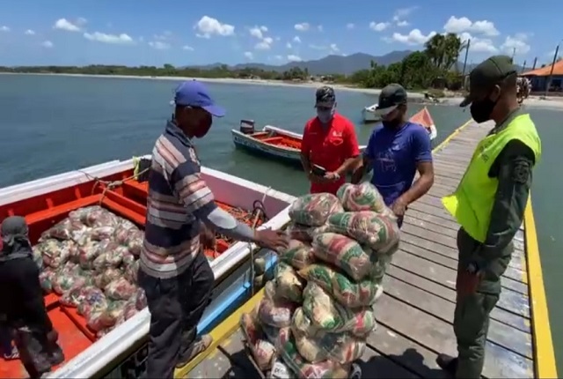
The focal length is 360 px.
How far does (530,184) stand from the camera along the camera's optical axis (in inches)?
60.9

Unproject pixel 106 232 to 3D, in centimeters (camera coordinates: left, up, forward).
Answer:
(217, -53, 439)

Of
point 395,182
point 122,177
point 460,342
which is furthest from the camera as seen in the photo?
point 122,177

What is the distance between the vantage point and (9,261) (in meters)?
2.49

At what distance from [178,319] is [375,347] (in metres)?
1.35

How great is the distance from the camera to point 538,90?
44.9 meters

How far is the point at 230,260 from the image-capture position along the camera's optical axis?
3201 millimetres

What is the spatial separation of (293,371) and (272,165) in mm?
11766

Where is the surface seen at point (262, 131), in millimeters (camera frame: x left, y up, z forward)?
(805, 2453, 15148)

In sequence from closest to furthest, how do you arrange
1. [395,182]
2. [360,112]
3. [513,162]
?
1. [513,162]
2. [395,182]
3. [360,112]

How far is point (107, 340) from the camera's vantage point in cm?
237

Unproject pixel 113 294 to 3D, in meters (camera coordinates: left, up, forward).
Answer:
(1.69, -1.06, 3.59)

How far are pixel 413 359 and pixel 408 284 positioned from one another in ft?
3.10

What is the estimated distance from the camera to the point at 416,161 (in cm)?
281

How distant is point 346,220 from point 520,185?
0.79 meters

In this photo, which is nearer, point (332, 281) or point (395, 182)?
point (332, 281)

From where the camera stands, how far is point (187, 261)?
6.77 ft

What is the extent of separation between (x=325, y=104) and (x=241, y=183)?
209cm

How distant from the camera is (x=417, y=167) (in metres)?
2.83

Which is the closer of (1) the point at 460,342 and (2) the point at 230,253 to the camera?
(1) the point at 460,342

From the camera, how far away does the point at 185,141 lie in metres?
1.86

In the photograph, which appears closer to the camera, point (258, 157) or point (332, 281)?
point (332, 281)

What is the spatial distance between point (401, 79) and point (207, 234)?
56755 millimetres
